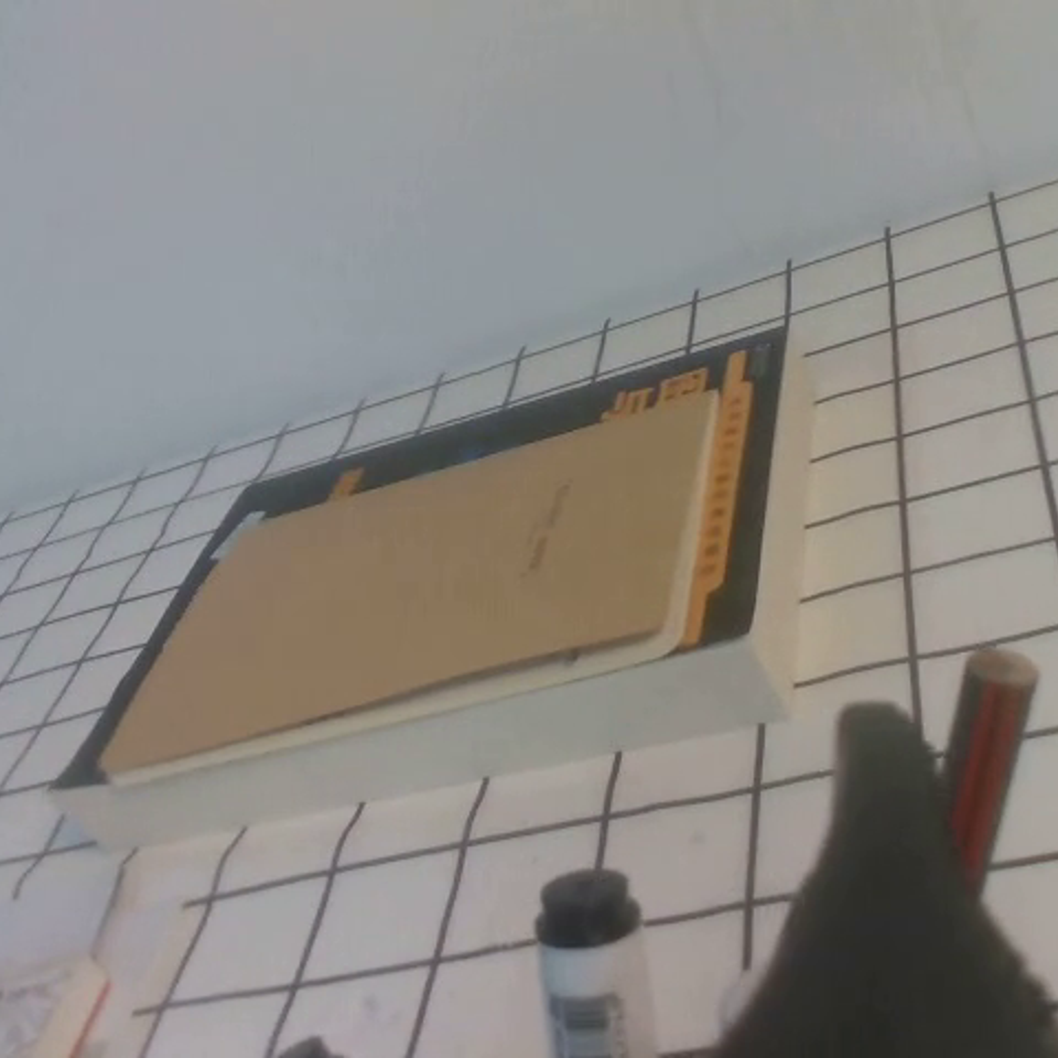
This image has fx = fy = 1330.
### Not the length, the width: how wide is the black marker cap, in cm?
1.3 centimetres

### Tell me the distance from the viewpoint to the black marker cap. Answer in cm.
18.6 centimetres

